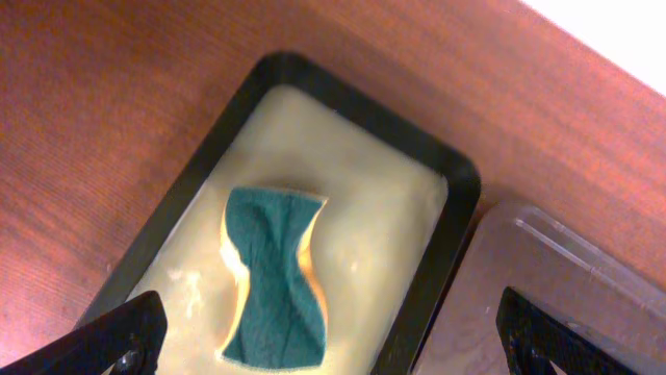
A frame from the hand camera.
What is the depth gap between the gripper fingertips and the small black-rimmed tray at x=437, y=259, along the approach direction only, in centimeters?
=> Something like 13.3 centimeters.
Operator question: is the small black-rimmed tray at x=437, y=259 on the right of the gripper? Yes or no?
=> Yes
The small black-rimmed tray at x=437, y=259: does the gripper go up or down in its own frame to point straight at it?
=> Move down.
